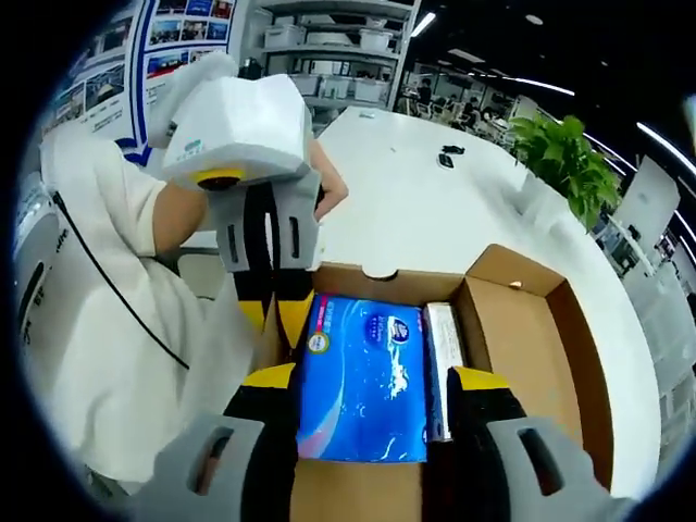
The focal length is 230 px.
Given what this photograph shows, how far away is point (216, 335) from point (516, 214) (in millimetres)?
709

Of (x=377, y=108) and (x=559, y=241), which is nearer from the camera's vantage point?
(x=559, y=241)

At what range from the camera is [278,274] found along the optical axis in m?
0.15

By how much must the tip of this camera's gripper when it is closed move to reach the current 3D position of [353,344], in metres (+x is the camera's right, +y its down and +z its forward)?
(-0.020, 0.004, 0.039)

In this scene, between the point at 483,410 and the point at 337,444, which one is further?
the point at 337,444

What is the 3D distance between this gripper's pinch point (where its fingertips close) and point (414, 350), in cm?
5.4

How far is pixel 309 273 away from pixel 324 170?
0.242 feet

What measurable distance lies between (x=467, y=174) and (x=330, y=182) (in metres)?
0.66

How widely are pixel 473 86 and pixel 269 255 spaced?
571.1 centimetres

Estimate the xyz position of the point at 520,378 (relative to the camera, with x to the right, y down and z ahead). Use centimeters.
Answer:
(12.0, 8.8, 13.2)

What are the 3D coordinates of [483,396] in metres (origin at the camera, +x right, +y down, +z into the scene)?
(0.047, 0.053, 0.072)

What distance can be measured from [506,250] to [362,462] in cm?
20.1

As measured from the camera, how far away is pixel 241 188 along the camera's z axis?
131mm

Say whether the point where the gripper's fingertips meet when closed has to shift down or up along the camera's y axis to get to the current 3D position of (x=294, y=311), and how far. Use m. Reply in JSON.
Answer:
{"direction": "up", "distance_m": 0.023}

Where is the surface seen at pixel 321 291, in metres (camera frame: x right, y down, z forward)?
(-0.037, 0.022, 0.191)

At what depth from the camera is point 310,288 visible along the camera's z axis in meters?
0.16

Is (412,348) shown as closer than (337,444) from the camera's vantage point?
No

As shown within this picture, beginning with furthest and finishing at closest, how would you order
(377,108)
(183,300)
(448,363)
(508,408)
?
1. (377,108)
2. (183,300)
3. (448,363)
4. (508,408)

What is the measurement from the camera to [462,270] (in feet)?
1.10

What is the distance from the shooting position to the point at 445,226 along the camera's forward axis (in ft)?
1.33

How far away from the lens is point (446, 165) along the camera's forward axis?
0.65m

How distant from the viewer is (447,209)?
1.497 ft

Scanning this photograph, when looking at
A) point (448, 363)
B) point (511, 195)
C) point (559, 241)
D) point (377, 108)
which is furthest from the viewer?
point (377, 108)

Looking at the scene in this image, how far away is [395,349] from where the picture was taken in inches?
6.68

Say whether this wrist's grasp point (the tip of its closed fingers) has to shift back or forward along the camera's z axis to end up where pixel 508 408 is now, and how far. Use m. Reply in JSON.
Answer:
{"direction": "back", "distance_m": 0.067}

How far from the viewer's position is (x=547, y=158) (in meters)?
0.35

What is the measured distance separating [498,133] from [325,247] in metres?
5.37
